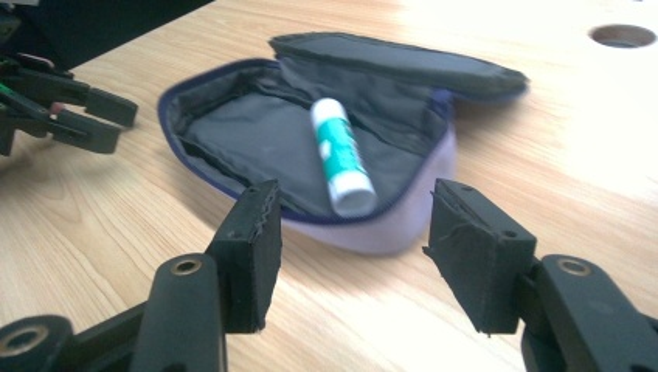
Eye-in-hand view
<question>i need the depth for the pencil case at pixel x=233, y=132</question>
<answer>about 27.3 cm</answer>
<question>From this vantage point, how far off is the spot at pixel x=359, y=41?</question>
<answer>about 33.8 cm</answer>
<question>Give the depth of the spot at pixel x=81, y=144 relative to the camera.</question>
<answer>about 25.2 cm</answer>
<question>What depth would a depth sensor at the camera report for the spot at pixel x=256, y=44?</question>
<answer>about 41.6 cm</answer>
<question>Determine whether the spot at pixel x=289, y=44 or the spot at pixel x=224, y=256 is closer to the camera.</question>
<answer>the spot at pixel x=224, y=256</answer>
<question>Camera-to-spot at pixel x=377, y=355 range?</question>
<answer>about 15.6 cm</answer>
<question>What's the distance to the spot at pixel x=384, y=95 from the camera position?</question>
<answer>about 25.0 cm</answer>
